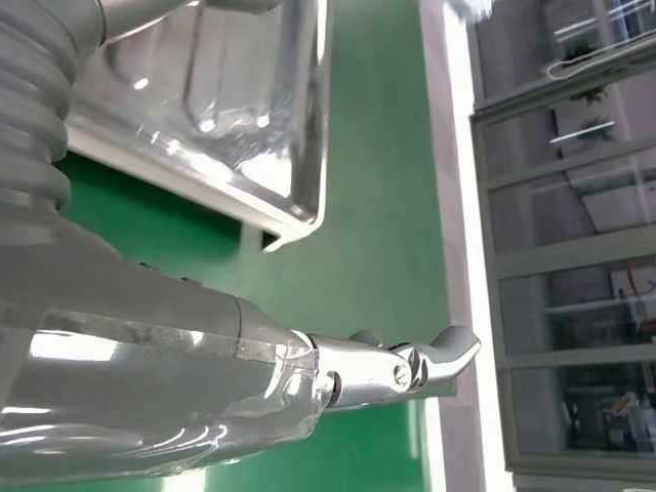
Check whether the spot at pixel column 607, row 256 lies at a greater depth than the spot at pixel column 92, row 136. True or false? true
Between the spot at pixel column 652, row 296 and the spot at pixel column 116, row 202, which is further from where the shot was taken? the spot at pixel column 652, row 296
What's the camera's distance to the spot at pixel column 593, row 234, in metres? 2.39 metres
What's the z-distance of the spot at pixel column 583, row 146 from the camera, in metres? 2.52 metres
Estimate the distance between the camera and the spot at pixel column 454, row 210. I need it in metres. 2.42 metres
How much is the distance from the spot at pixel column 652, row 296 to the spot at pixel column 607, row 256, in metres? 0.29 metres
